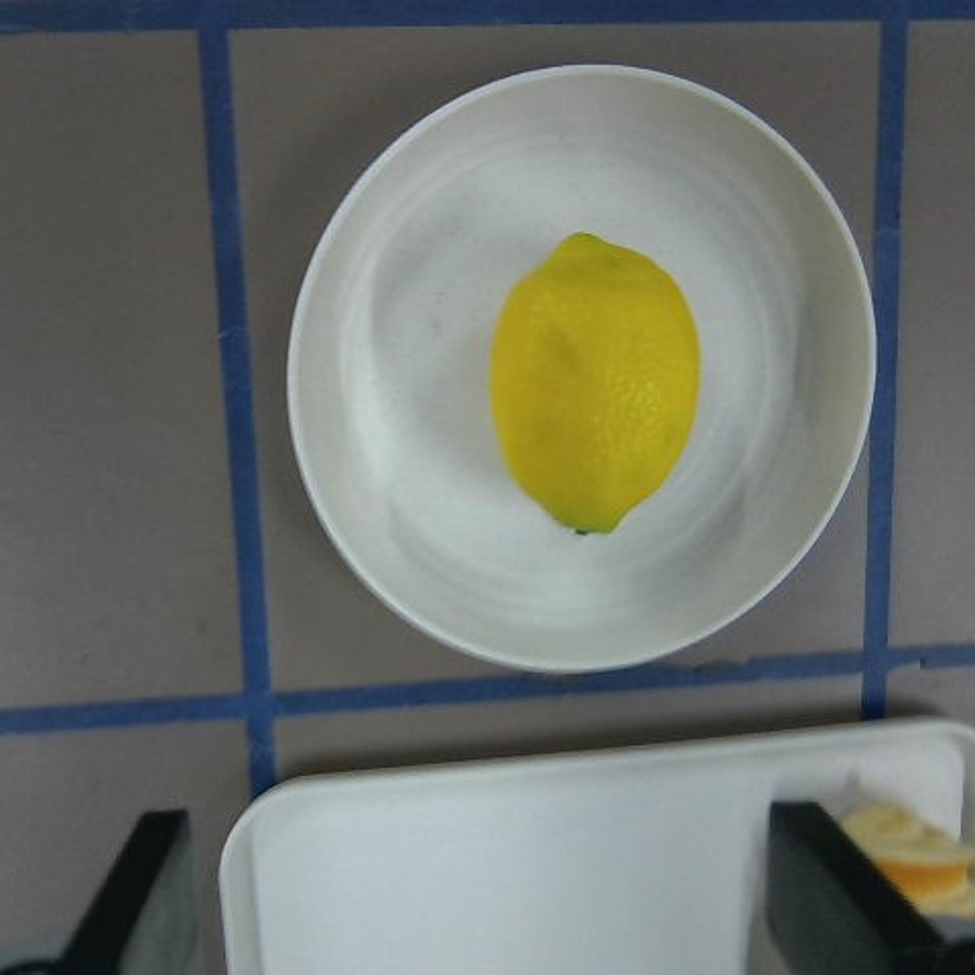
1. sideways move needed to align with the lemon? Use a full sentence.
Taken left-right from the claw, the lemon is located 43 mm right.
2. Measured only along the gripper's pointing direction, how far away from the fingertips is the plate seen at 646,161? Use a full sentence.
Looking down the gripper's axis, the fingertips are behind the plate seen at 646,161 by 177 mm.
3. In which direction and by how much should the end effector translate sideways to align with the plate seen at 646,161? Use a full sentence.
The TCP must translate sideways to align with the plate seen at 646,161, by 70 mm right.
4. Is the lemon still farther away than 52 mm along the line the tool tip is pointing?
Yes
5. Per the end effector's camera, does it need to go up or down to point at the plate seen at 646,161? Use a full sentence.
The gripper, to aim squarely at the plate seen at 646,161, must move in the image up.
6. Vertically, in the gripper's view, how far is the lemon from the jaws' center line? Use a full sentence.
Aligning the fingers with the lemon, as seen in the wrist camera, takes a vertical move of 87 mm up.
